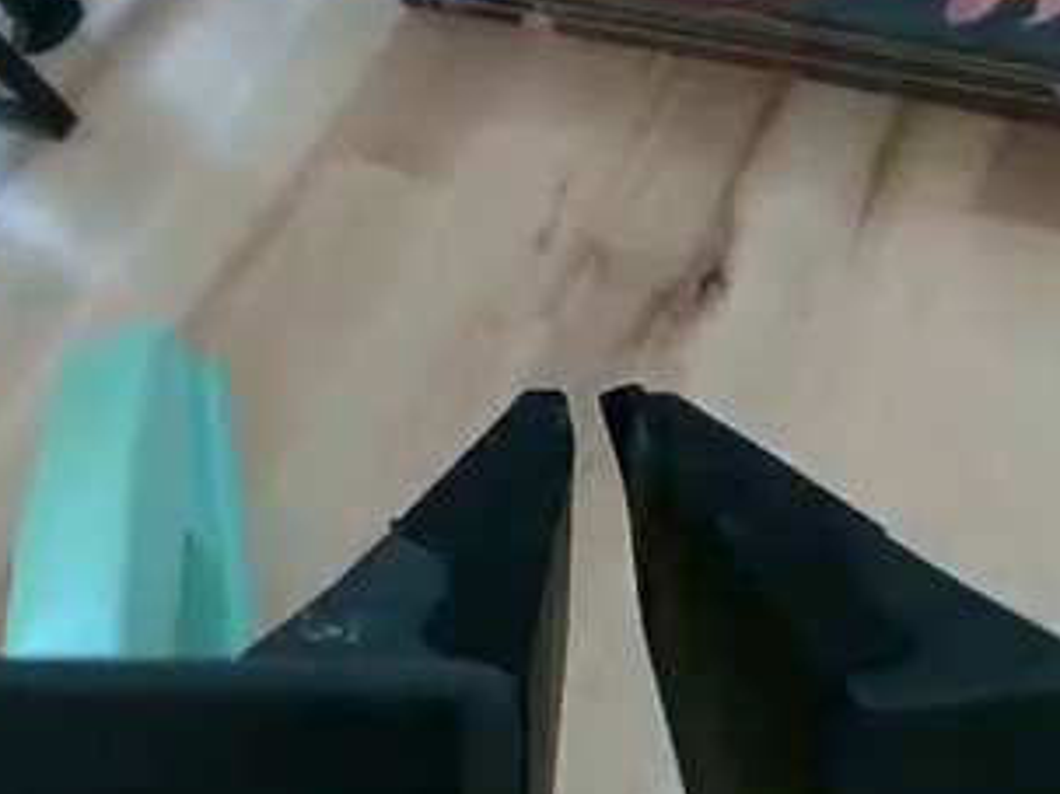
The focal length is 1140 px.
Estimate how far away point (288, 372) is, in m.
0.300
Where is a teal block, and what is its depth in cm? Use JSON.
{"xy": [131, 575], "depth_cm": 22.4}
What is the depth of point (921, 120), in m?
0.279
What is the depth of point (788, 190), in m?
0.280
